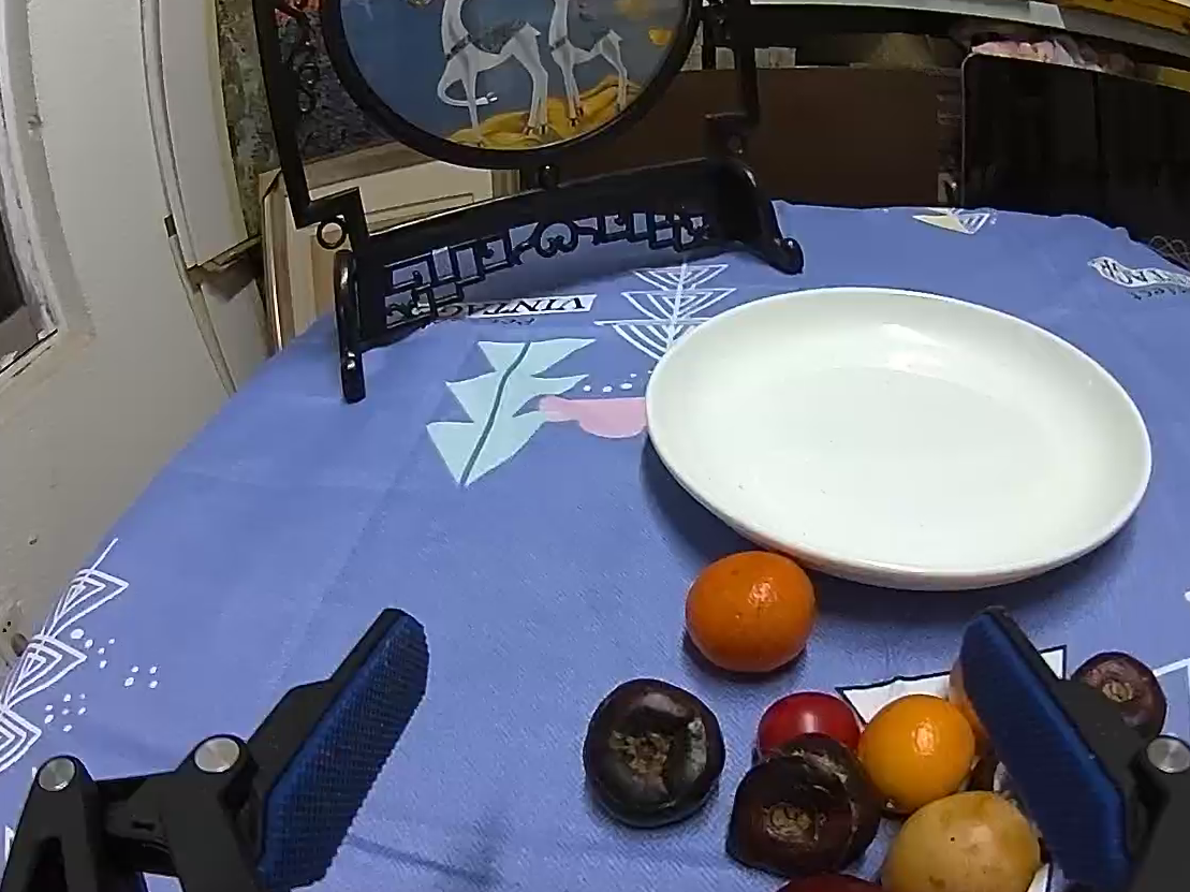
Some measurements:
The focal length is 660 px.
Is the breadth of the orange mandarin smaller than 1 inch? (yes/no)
no

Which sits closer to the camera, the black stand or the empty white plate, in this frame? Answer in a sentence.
That would be the empty white plate.

